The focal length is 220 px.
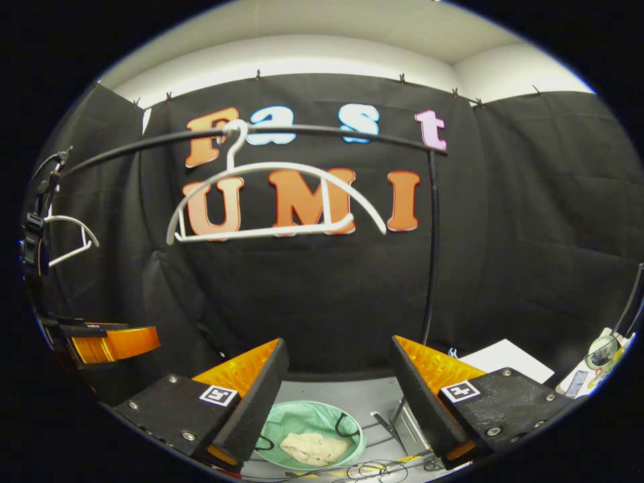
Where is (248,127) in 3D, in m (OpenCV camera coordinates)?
(-0.117, -0.200, 0.276)

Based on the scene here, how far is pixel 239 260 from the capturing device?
0.936 m

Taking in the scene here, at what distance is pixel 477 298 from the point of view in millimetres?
1021

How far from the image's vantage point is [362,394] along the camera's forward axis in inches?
38.95

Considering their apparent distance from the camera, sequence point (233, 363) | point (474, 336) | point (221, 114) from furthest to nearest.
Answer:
point (474, 336) → point (221, 114) → point (233, 363)

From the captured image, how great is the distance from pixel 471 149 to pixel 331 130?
112.9cm

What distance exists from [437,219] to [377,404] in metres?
1.242

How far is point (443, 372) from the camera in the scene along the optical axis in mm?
77

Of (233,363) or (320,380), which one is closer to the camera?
(233,363)

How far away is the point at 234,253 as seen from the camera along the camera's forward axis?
3.055 ft

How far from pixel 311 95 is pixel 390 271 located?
108.8 cm

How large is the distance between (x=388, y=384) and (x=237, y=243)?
4.272ft

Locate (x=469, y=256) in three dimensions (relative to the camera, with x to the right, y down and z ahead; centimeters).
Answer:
(81.5, 9.1, 98.5)

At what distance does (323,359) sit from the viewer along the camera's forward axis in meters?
1.057

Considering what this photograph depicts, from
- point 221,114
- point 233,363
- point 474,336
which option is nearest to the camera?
point 233,363

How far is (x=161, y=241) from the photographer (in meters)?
0.898

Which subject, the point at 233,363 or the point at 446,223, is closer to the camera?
the point at 233,363

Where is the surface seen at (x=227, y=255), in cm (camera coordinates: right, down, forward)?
(-44.5, 7.0, 93.2)

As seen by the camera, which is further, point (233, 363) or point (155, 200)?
point (155, 200)

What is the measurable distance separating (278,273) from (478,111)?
1.678m

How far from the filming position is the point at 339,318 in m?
0.994

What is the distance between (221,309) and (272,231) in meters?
0.979

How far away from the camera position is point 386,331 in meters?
1.015
